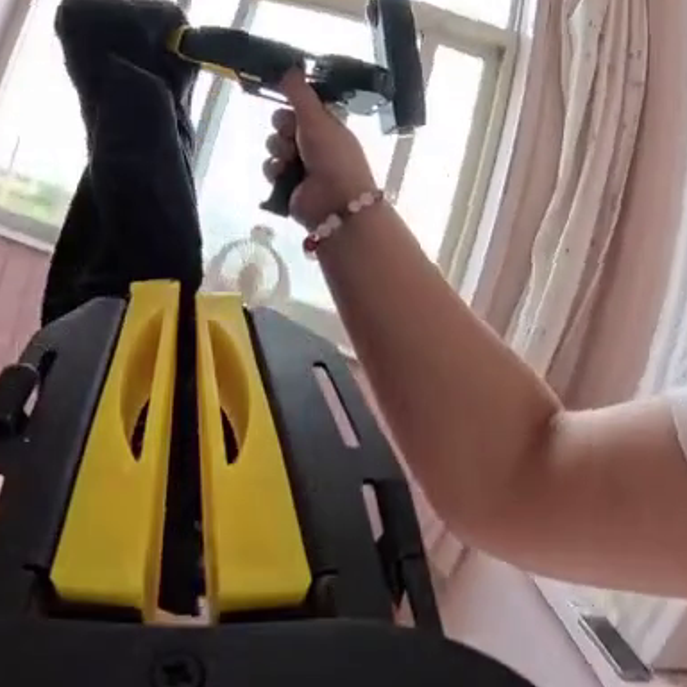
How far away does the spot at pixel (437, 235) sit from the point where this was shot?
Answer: About 203 centimeters.
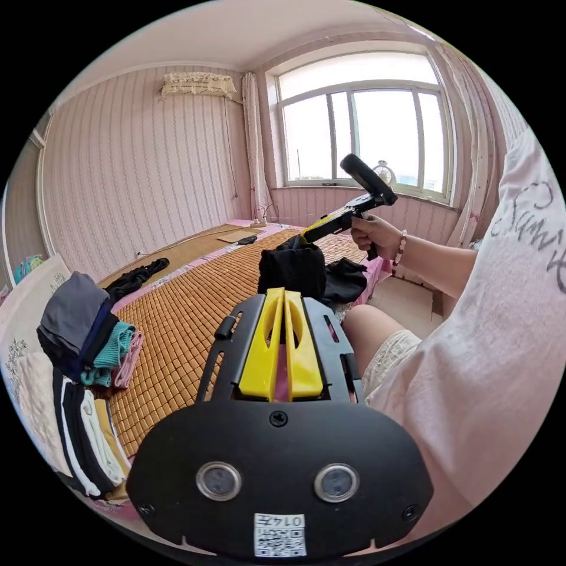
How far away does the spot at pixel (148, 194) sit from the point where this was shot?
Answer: About 140 centimeters.
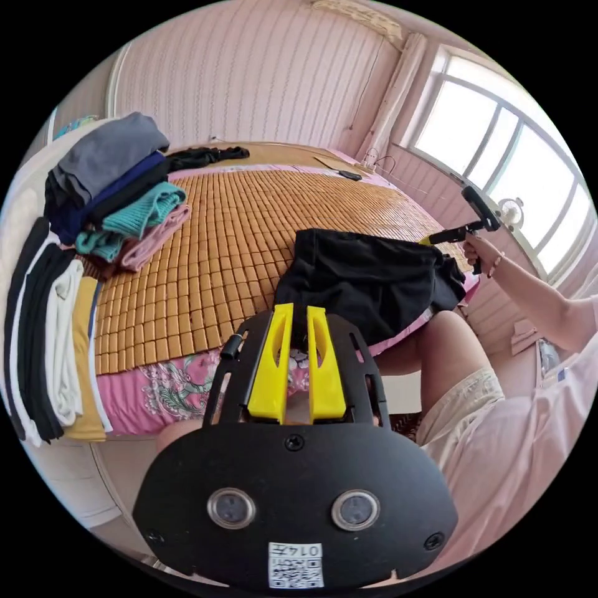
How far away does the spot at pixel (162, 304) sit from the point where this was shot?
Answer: About 29 centimeters.
